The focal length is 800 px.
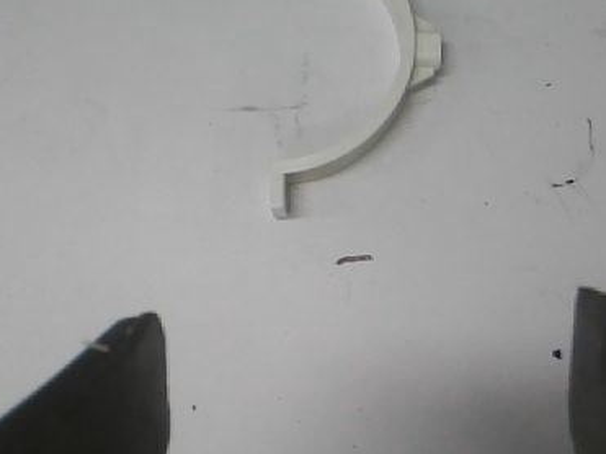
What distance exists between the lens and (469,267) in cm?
34.4

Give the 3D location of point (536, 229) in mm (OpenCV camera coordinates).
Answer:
(101, 1, 345)

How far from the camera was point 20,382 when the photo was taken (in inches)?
13.72

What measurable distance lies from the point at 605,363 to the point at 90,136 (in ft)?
0.98

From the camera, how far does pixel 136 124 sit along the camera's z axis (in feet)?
1.20

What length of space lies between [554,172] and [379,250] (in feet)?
0.28

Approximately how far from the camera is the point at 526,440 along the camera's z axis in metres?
0.33

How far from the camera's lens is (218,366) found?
344 mm

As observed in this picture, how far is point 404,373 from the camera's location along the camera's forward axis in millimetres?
338

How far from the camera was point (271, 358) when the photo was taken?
343 millimetres

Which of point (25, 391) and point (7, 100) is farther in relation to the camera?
point (7, 100)

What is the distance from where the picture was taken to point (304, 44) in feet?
1.21

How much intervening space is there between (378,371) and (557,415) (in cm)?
7.5

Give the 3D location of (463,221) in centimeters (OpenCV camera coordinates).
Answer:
(7.0, -0.2, 34.8)

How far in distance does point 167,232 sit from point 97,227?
0.03 metres

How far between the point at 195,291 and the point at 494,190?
5.37 inches

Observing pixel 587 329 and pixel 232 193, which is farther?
pixel 232 193

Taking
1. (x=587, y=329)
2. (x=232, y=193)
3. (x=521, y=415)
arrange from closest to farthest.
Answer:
(x=587, y=329), (x=521, y=415), (x=232, y=193)

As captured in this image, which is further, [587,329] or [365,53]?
[365,53]

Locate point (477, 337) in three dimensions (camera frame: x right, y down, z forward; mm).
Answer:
(73, 46, 339)

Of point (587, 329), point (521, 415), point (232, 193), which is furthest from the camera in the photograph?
point (232, 193)

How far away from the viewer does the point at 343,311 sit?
13.55 inches

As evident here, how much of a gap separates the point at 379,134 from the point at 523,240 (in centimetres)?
7.8
